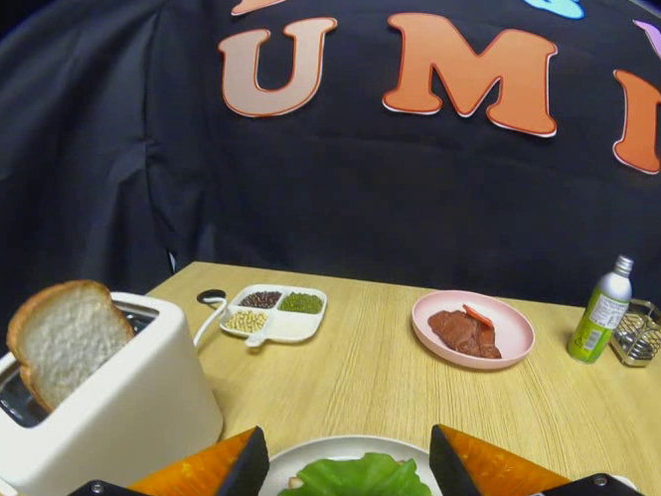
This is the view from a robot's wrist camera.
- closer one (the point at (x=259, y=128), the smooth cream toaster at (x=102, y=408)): The smooth cream toaster at (x=102, y=408)
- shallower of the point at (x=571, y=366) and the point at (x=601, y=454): The point at (x=601, y=454)
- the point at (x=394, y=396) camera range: 34.7 centimetres
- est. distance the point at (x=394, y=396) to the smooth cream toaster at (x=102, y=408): 32.0 centimetres
